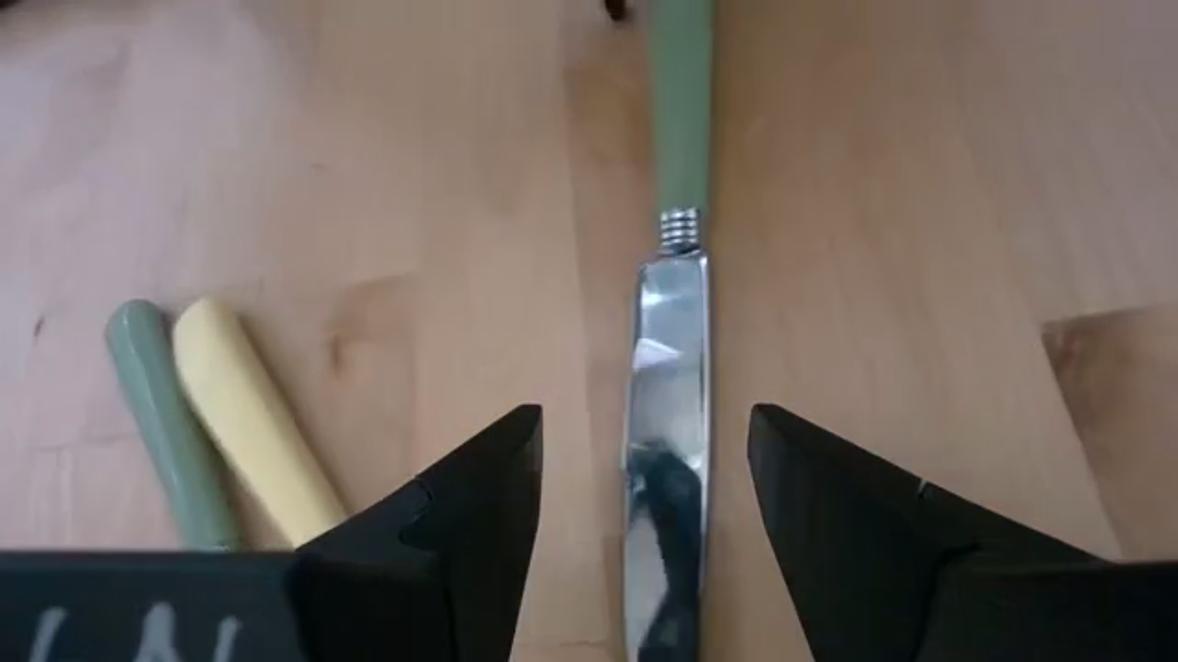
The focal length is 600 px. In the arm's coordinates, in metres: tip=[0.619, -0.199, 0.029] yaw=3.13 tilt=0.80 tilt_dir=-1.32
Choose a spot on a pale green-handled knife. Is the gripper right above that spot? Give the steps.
Pale green-handled knife: at (669, 407)
Spot straight below the gripper: (658, 452)
Offset right in the picture ≈ 0.003 m
Offset up in the picture ≈ 0.009 m
Picture right, in the arm's axes = (cos(yaw), sin(yaw)) = (cos(3.13), sin(3.13)) = (-1.000, 0.012)
Picture up, in the arm's axes = (-sin(yaw), cos(yaw)) = (-0.012, -1.000)
Move = offset right × picture right + offset up × picture up = 0.003 × (-1.000, 0.012) + 0.009 × (-0.012, -1.000) = (-0.003, -0.009) m
Target = tip + move = (0.619, -0.199) + (-0.003, -0.009) = (0.616, -0.208) m
Length of the move = √((-0.003)² + (-0.009)²) = 0.009 m
Lined up (within 0.02 m)? 0.009 < 0.02, so yes
